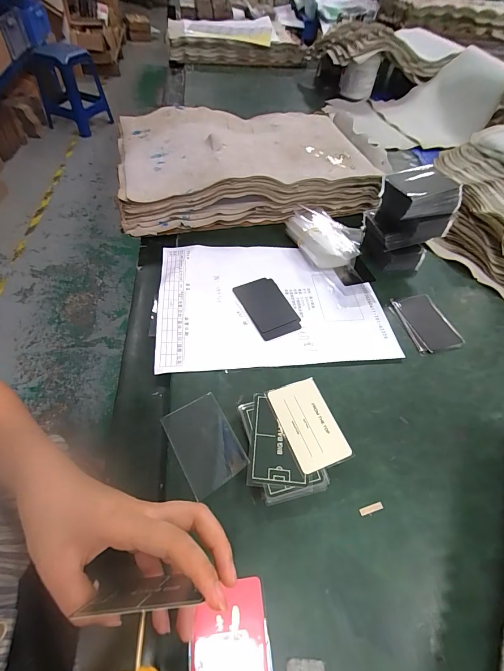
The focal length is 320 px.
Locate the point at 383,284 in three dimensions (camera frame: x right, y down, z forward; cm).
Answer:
(19.1, -7.5, 46.4)

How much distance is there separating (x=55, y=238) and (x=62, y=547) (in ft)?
5.805

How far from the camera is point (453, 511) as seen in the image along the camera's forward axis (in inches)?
11.42

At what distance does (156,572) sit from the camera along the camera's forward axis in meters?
0.235

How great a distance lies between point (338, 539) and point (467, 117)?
106.1 cm

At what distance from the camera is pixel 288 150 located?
21.54 inches

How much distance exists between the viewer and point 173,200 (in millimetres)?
449

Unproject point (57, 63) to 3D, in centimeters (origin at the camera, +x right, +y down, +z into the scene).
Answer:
(-120.9, -169.2, 198.4)

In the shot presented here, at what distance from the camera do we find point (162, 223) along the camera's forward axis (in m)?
0.472

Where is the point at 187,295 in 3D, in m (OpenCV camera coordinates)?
(-0.084, -0.052, 0.415)

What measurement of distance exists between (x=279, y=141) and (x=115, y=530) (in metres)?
0.599

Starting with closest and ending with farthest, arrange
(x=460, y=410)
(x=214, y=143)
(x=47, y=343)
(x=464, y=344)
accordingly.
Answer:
(x=460, y=410)
(x=464, y=344)
(x=214, y=143)
(x=47, y=343)

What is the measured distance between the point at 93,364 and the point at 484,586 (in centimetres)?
125.3

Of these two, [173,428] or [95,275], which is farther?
[95,275]

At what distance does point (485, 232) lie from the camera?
0.503m

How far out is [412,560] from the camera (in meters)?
0.266

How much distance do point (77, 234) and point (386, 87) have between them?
152.7 cm

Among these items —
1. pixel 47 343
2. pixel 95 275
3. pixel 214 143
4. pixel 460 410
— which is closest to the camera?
pixel 460 410

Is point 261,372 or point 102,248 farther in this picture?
point 102,248

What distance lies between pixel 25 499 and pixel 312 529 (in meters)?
0.221

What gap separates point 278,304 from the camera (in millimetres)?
422

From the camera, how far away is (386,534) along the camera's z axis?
10.90 inches

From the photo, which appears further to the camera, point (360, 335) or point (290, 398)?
point (360, 335)
